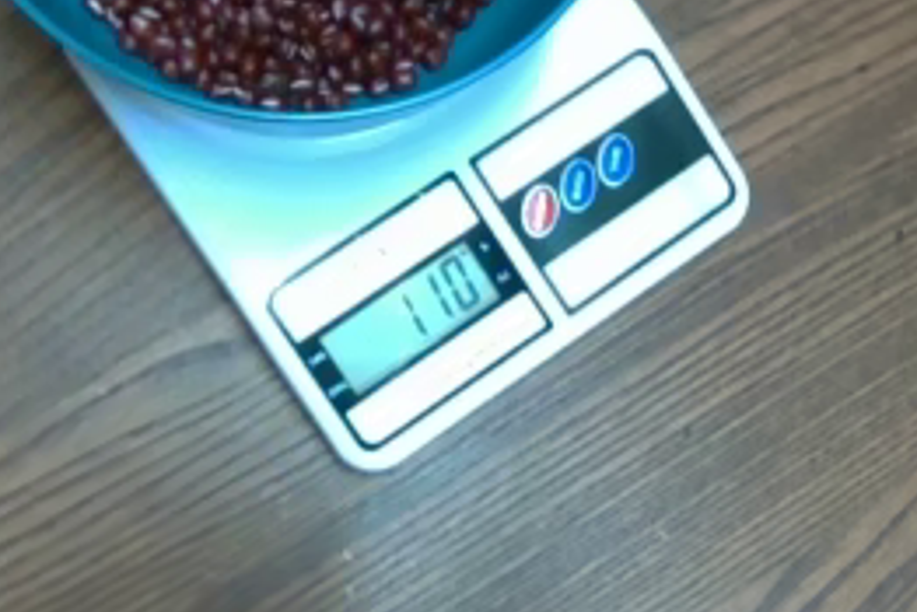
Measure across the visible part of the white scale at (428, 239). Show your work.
Physical size ≈ 15.1 cm
Edges: (221, 278), (635, 2)
Apparent size = √((635 - 221)² + (278 - 2)²) = 498 px
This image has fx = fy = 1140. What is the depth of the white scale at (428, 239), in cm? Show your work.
Distance = focal length · physical size / apparent size = 1140 · 15.1 / 498 = 34.6 cm
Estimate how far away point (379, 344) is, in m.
0.33
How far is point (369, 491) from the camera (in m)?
0.34
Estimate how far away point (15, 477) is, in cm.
33.0
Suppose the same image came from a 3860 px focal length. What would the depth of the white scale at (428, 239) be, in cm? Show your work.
Distance = focal length · physical size / apparent size = 3860 · 15.1 / 498 = 117.0 cm
